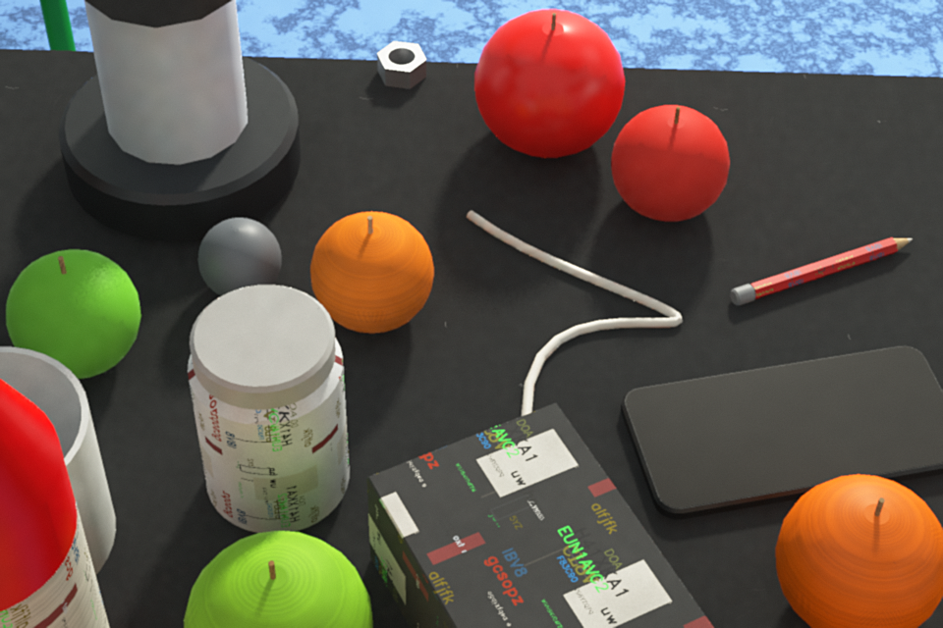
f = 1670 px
3D dist the point at <15, 373> to the phone at <785, 430>:
14.3 inches
the phone at <785, 430> or the nut at <402, 65> nearer camera:
the phone
range to the pencil at <816, 270>:
34.9 inches
the point at <539, 556> ↔ the point at <814, 407> distance:
7.8 inches
the point at <693, 168> range from camera:
34.6 inches
camera-nearest of the point at <203, 193> and the point at <357, 617>:
the point at <357, 617>
